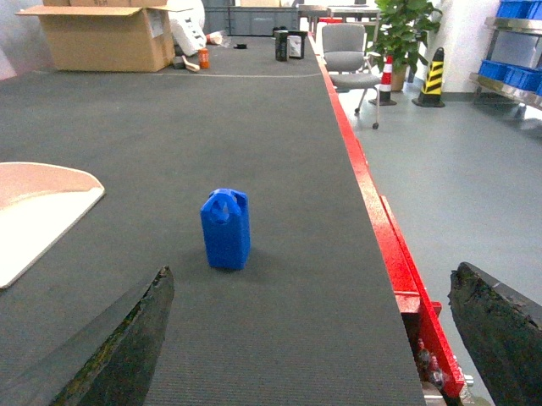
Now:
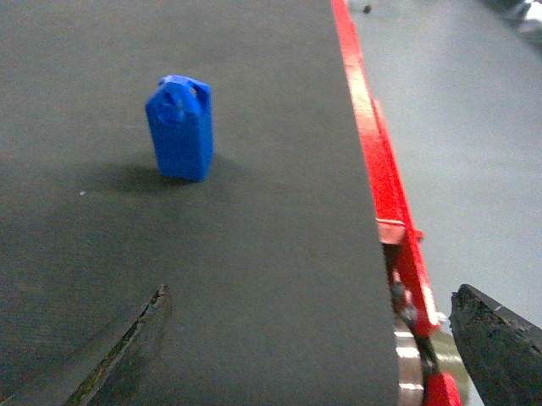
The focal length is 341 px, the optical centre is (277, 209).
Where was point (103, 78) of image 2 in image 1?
[162, 197]
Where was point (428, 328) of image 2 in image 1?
[455, 389]
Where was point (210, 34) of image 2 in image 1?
[243, 158]
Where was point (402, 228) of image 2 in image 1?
[418, 298]
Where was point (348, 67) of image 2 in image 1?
[357, 172]
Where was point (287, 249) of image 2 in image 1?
[317, 319]
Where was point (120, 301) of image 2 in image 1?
[179, 368]
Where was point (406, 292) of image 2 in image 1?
[432, 357]
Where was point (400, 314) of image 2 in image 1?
[429, 379]
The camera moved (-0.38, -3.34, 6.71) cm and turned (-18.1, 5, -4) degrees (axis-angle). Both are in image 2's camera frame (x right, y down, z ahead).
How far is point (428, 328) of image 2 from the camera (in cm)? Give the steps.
In image 1: (455, 389)
Lens distortion: small
With the camera's turn undone = (455, 389) rotated by (18.1, -5, 4) degrees = (395, 273)
Parallax in y = 273 − 328 = -55 px
Pixels from centre = 273 − 209 = 64 px
Depth = (focal length × move down − pixels from centre × move ahead) ÷ parallax = (341 × (-3.34) − 64 × 6.71) ÷ (-55) = (-1138.94 − 429.44) ÷ (-55) = -1568.38 ÷ (-55) = 28.5 cm
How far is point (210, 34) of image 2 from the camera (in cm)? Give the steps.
In image 1: (243, 158)
Lens distortion: small
With the camera's turn undone = (243, 158) rotated by (18.1, -5, 4) degrees = (215, 33)
Parallax in x = 215 − 210 = 5 px, too small to triangulate
Depth ≈ 54.1 cm
